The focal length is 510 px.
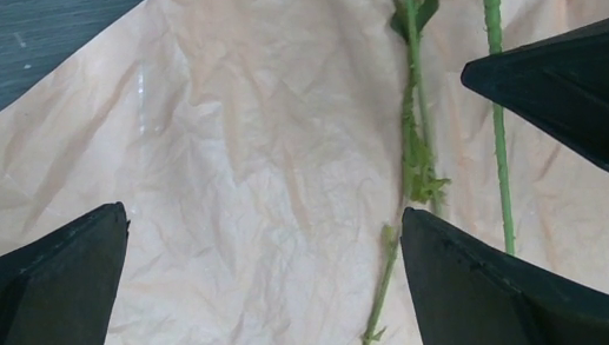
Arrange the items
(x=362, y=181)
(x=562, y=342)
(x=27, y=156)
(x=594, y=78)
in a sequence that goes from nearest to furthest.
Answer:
(x=562, y=342), (x=594, y=78), (x=27, y=156), (x=362, y=181)

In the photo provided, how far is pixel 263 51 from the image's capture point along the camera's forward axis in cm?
35.0

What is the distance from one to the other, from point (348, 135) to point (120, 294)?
18.7 centimetres

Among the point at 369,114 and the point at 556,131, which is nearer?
the point at 556,131

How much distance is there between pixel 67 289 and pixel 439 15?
1.188ft

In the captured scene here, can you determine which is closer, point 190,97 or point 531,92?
point 531,92

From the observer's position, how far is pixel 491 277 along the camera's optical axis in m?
0.093

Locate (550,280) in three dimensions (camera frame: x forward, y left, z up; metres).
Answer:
(0.093, -0.043, -0.019)

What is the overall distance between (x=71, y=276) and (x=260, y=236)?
23.8cm

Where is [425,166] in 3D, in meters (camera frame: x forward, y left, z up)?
(0.380, -0.088, 0.005)

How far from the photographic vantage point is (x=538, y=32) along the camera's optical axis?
0.407 metres

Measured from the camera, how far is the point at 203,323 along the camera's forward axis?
0.330 m

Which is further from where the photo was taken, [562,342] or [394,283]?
[394,283]

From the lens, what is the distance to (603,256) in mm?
433

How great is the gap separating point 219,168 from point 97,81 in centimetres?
9.4

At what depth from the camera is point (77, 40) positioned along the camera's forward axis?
0.315 m

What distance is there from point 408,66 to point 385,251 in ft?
0.457

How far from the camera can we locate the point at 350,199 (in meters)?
0.367

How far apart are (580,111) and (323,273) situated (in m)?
0.192

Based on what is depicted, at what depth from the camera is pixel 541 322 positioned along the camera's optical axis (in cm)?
7.6

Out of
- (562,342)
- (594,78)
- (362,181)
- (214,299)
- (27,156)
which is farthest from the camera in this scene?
(362,181)

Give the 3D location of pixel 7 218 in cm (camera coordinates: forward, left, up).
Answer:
(29.4, 17.9, -2.8)

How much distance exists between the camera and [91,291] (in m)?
0.117
